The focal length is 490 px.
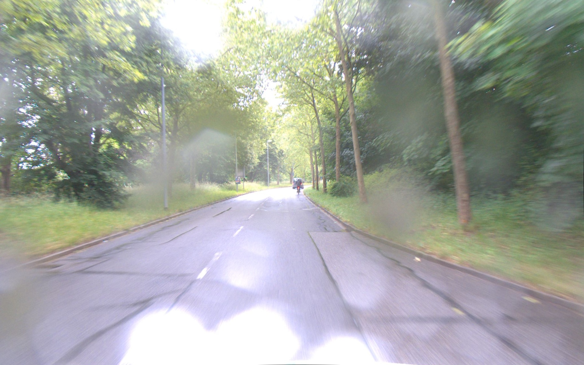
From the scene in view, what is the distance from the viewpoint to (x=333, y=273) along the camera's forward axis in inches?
330

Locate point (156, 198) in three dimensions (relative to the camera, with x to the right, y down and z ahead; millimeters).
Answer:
(-8791, 1156, 30787)

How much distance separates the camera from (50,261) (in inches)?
395

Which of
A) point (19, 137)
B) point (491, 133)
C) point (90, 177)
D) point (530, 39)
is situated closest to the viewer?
point (530, 39)

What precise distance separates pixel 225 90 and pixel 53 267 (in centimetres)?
2347

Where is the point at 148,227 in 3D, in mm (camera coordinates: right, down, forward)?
(-5353, 1644, 17700)

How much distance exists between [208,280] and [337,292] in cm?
210

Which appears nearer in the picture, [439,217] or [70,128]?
[439,217]

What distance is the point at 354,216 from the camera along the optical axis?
1670cm

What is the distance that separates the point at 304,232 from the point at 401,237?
164 inches

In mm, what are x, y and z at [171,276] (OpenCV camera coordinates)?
(-2138, 1567, 8377)

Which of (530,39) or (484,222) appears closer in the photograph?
(530,39)

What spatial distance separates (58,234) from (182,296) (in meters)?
8.23

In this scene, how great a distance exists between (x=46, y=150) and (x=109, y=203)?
3843mm

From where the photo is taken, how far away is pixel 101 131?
67.5ft

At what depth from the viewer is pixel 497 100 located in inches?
525

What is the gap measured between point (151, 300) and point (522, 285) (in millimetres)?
5134

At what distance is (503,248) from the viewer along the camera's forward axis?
8.94 metres

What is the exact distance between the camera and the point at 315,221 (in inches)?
763

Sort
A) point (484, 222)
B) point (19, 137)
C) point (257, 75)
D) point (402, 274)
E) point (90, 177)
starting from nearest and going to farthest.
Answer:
1. point (402, 274)
2. point (484, 222)
3. point (19, 137)
4. point (90, 177)
5. point (257, 75)

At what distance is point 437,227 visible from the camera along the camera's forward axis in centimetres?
1228

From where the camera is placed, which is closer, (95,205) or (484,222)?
(484,222)

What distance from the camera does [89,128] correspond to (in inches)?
808
